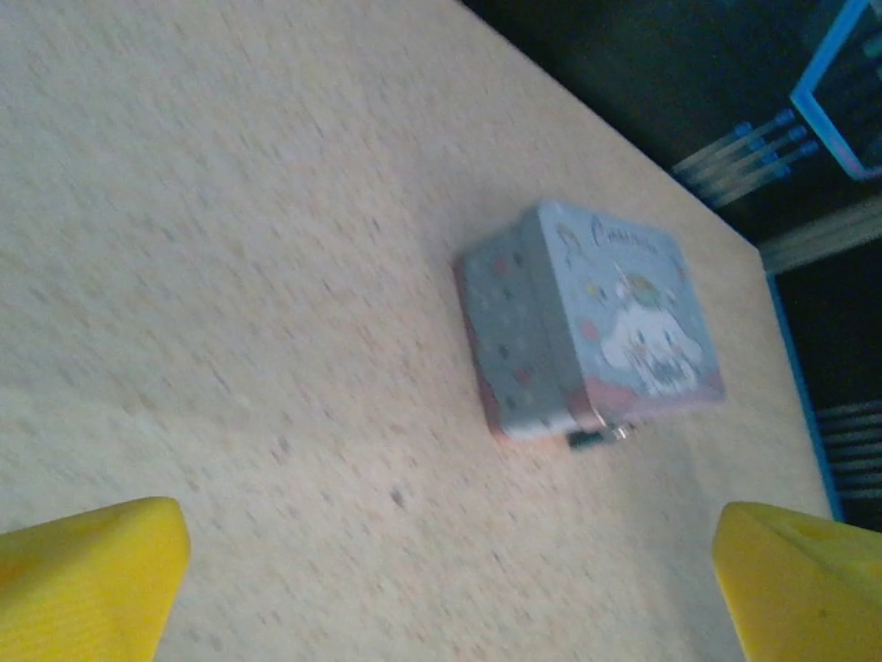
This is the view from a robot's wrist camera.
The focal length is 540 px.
How far do I need to slide sideways to line up with the pale blue cartoon-printed tin box near [589, 338] in inches? Positive means right.
2.9
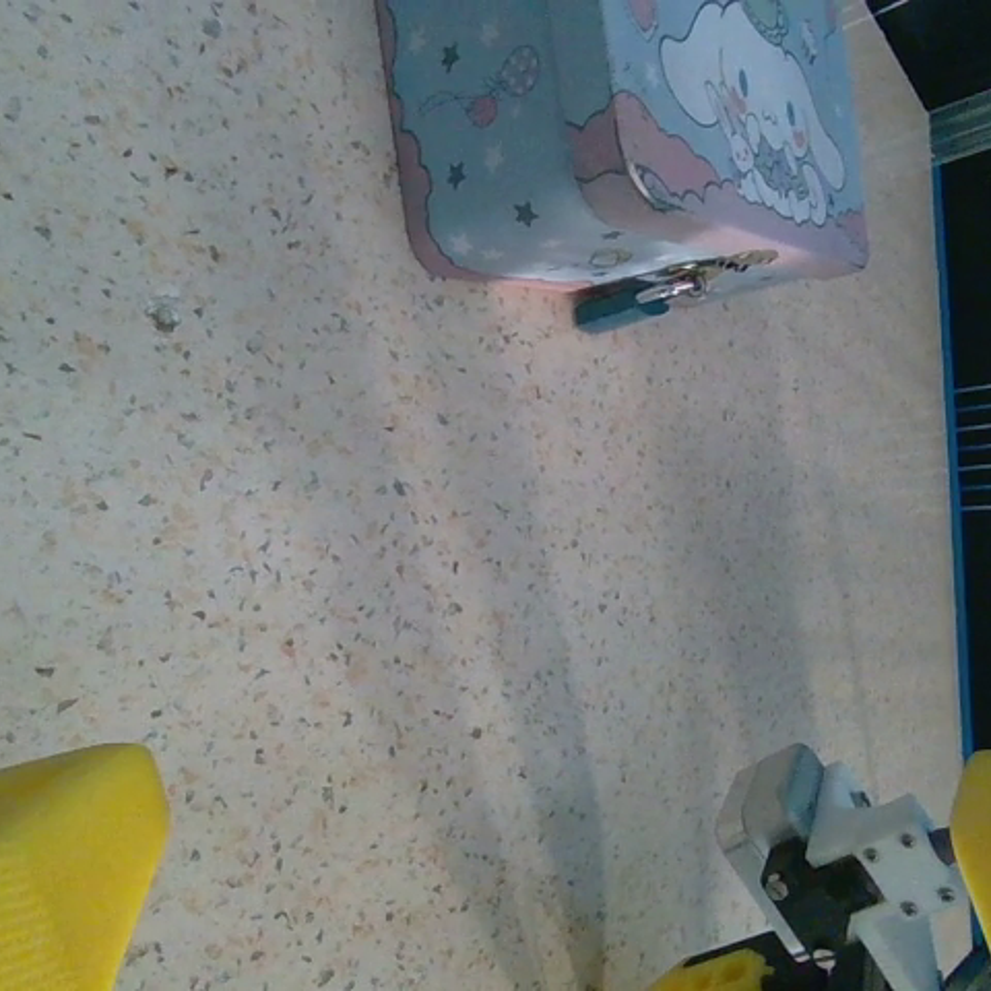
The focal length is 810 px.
How far do I need to slide sideways to line up with the pale cartoon-printed tin box near [643, 155] in inches? Use signs: + is right.
0.7
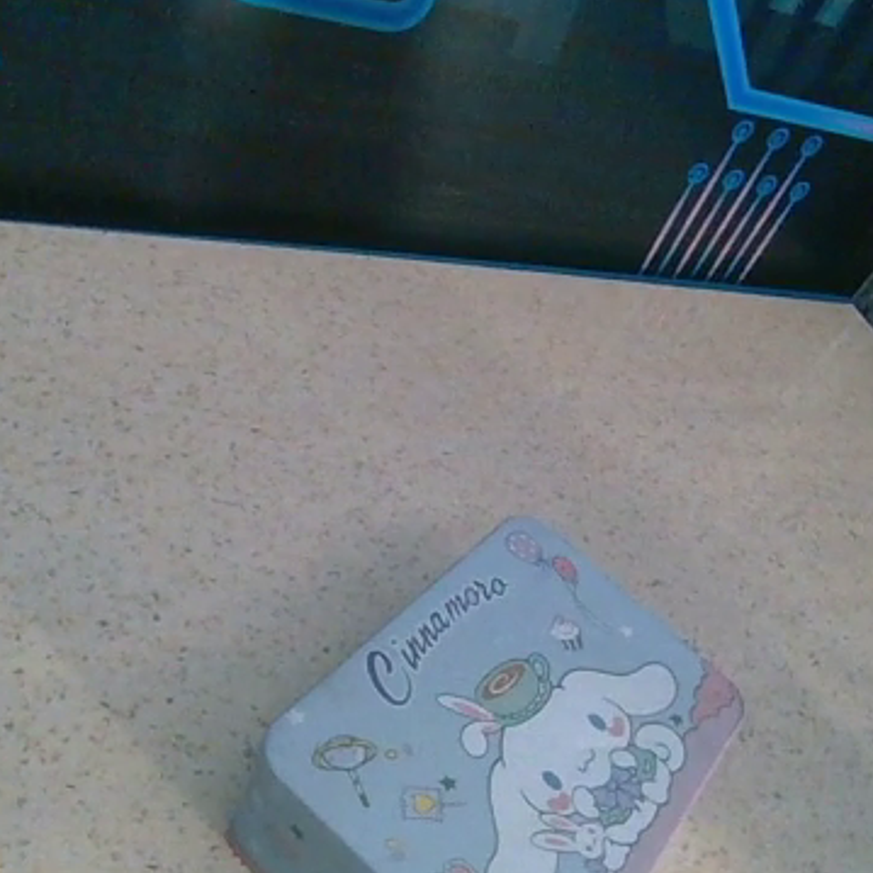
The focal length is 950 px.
How far do I need to slide sideways to line up with the pale blue cartoon-printed tin box near [465, 808] in inches? Use signs: + is right.
0.2
